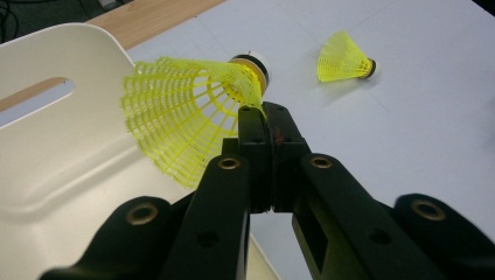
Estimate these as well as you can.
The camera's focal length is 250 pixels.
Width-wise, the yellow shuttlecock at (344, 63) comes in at 5.8 centimetres.
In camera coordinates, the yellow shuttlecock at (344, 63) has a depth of 32.4 centimetres.
